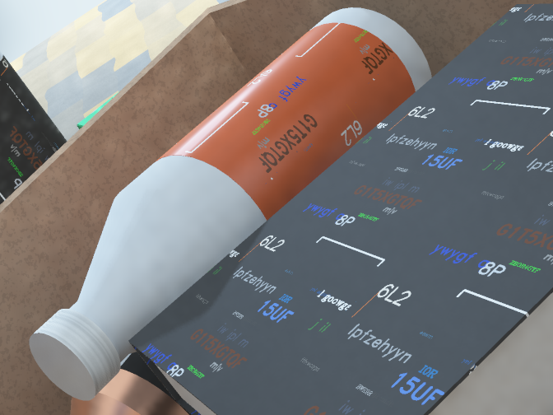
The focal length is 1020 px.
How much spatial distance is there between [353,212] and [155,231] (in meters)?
0.074

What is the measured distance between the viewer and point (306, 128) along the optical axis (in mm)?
396

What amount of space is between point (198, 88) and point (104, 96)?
0.534m

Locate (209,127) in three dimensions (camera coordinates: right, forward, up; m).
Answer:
(-0.026, 0.394, 0.031)

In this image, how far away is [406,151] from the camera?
0.341 meters

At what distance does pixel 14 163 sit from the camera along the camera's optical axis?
0.541m

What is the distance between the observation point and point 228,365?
0.960ft

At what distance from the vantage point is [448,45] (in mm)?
466

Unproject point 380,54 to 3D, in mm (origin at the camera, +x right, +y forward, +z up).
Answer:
(44, 432, 65)

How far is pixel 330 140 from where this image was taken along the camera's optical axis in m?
0.401

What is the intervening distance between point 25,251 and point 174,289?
0.123m

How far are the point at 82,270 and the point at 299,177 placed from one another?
135 mm

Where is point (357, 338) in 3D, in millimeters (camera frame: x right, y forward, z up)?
(21, 269, -35)

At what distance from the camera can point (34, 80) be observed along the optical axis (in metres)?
1.319

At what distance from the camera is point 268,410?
0.265 m

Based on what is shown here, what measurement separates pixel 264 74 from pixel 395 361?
19.6 centimetres

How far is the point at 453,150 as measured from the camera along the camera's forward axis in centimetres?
32.4
